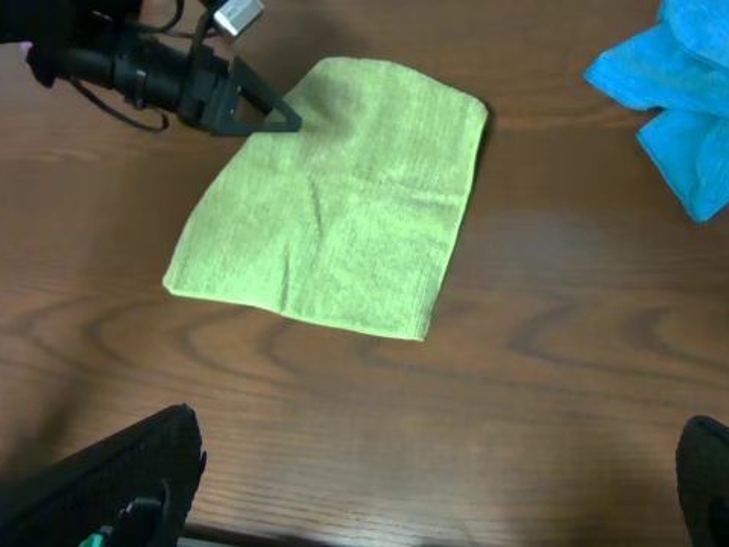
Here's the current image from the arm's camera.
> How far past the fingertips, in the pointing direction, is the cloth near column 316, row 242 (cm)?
Still 37.7 cm.
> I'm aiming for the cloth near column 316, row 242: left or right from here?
That's left.
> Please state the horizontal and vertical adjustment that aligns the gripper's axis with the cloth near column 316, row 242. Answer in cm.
The gripper should go 11.9 cm left and 10.3 cm down.
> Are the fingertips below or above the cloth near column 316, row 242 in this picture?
The fingertips appear below the cloth near column 316, row 242 in the picture.
